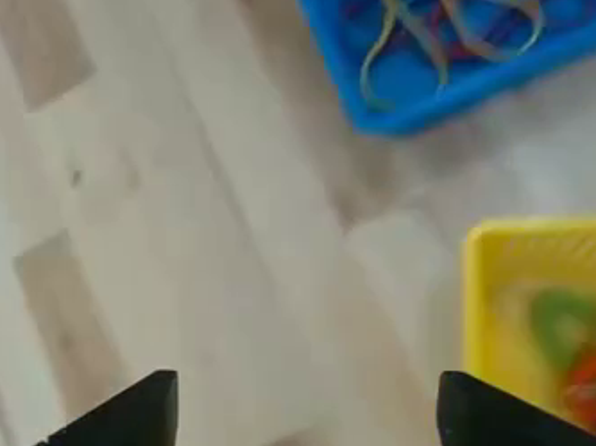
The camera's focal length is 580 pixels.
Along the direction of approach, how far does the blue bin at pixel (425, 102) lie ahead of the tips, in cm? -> Approximately 14.1 centimeters.
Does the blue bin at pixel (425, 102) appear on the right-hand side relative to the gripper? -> Yep.
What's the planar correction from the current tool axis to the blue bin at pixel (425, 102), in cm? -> Right by 5.6 centimeters and up by 4.6 centimeters.
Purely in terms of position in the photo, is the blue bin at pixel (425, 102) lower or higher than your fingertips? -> Higher.
